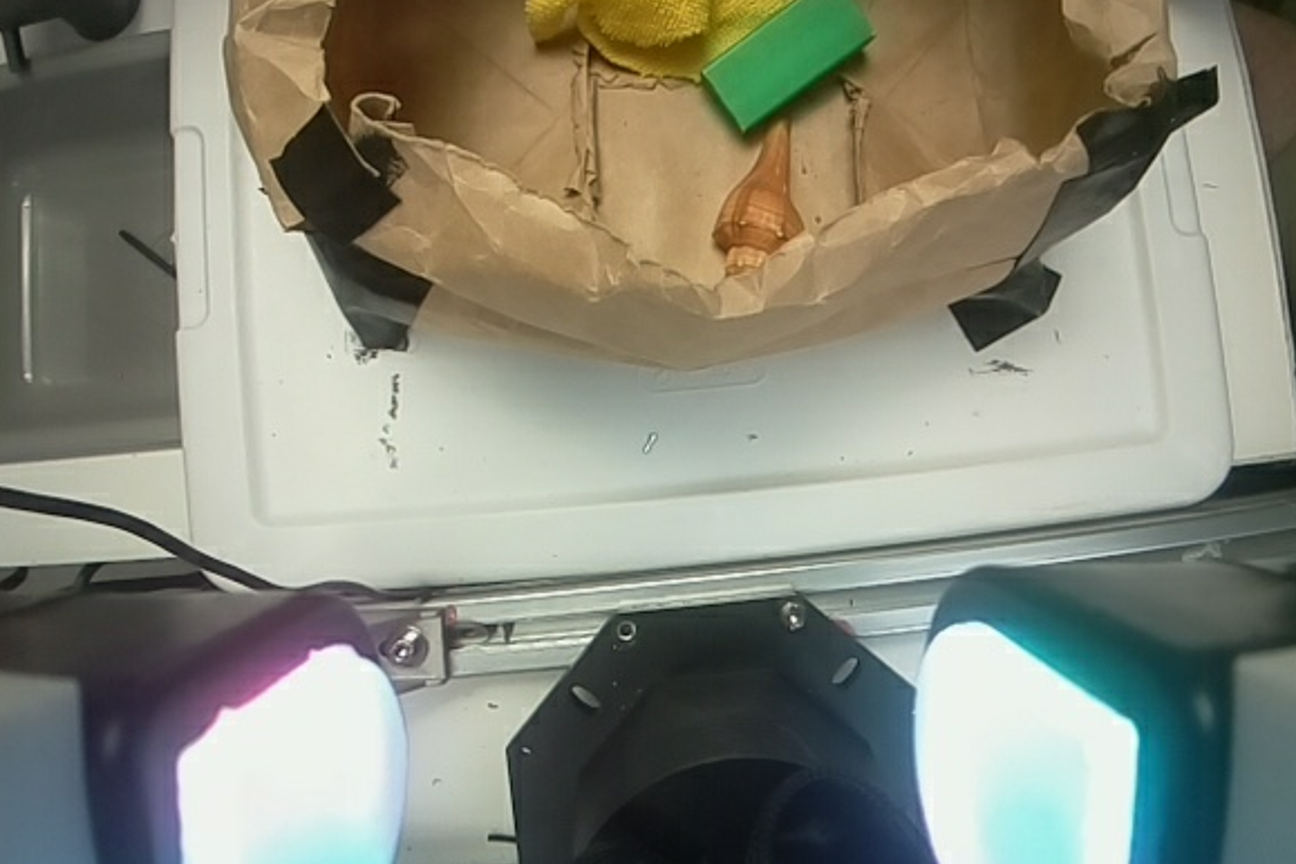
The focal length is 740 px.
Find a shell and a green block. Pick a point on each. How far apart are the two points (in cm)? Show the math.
Shell: at (759, 202), depth ≈ 26.5 cm
Green block: at (786, 52), depth ≈ 27.4 cm
Gap in the image plane ≈ 6.1 cm
Depth gap = 27.4 − 26.5 = 0.9 cm
Straight-line distance = √(gap in the image plane² + depth gap²) = √(6.1² + 0.9²) = 6.2 cm
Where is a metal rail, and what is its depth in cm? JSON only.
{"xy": [844, 580], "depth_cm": 27.5}
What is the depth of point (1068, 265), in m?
0.283
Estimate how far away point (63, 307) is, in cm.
36.8
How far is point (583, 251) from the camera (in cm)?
16.0
